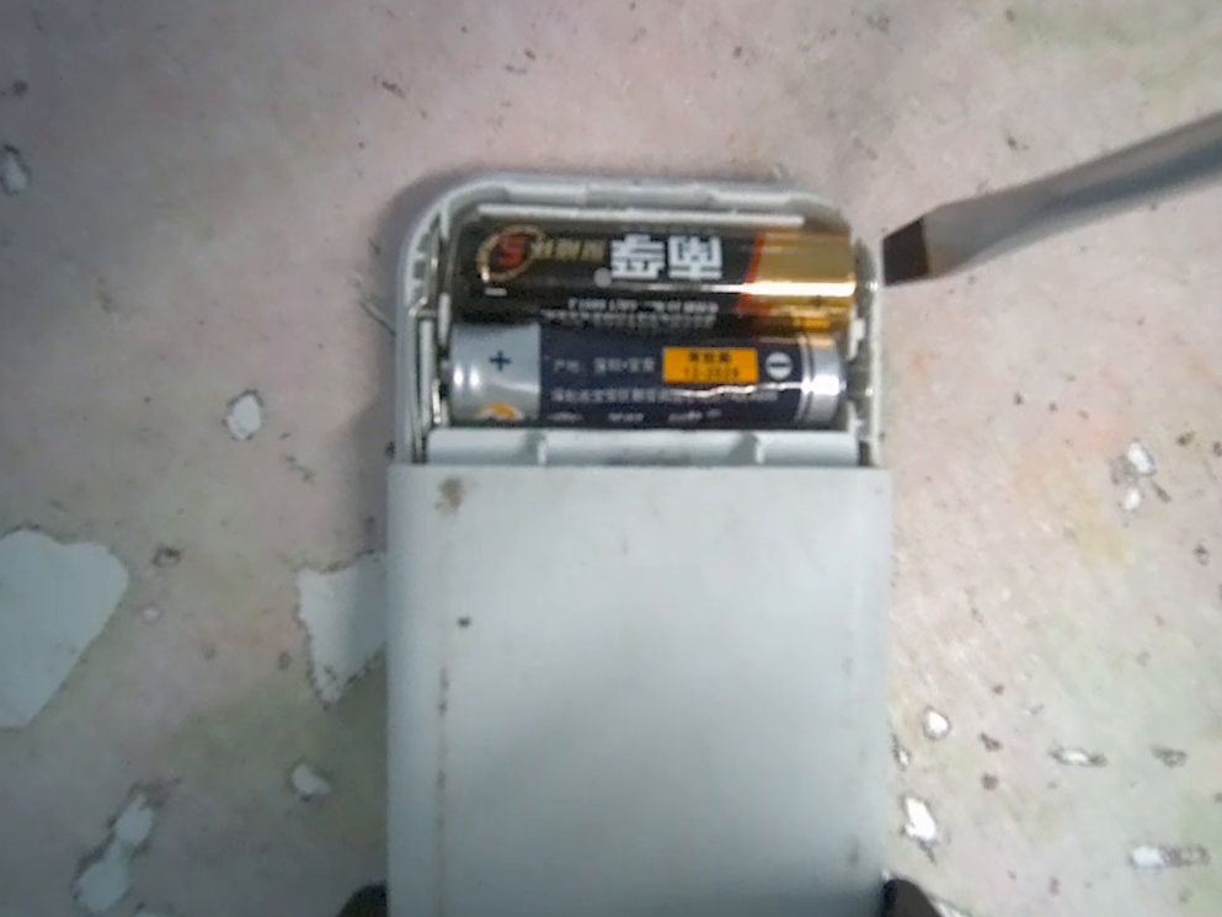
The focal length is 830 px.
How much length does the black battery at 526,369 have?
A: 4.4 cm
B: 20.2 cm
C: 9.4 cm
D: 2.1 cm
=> A: 4.4 cm
